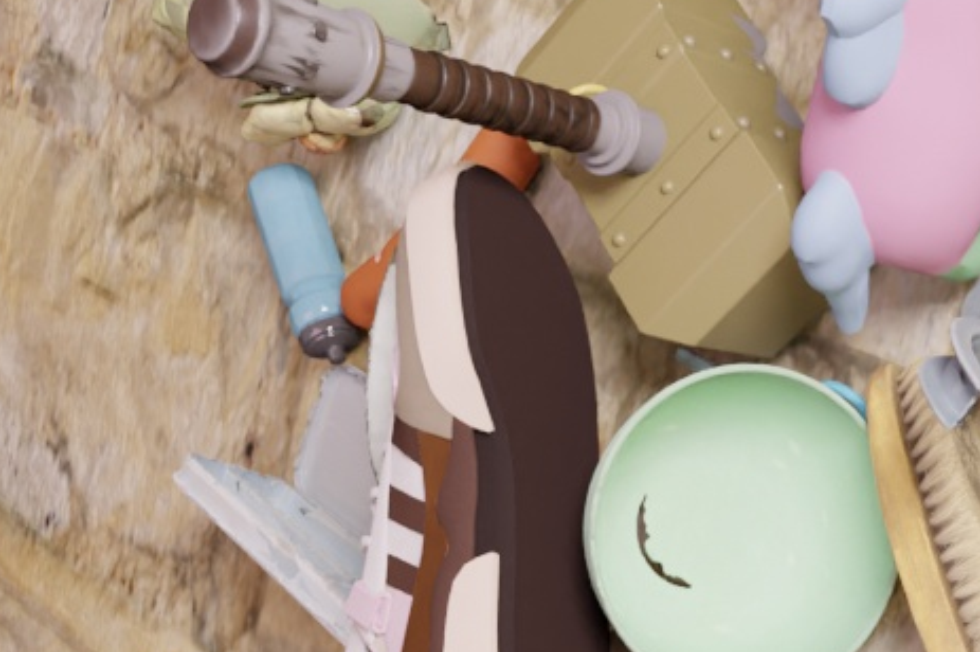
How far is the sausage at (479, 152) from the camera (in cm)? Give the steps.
Opposite edges: (524, 139), (354, 325)
Actual size ≈ 14.1 cm
Apparent size = √((524 - 354)² + (325 - 139)²) = 252 px
Focal length ≈ 1940 px
Distance = focal length × actual size / apparent size = 1940 × 14.1 / 252 = 108.5 cm
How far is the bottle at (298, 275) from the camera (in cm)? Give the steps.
Opposite edges: (273, 164), (338, 362)
Actual size ≈ 12.4 cm
Apparent size = √((338 - 273)² + (362 - 164)²) = 208 px
Distance = focal length × actual size / apparent size = 1940 × 12.4 / 208 = 115.7 cm
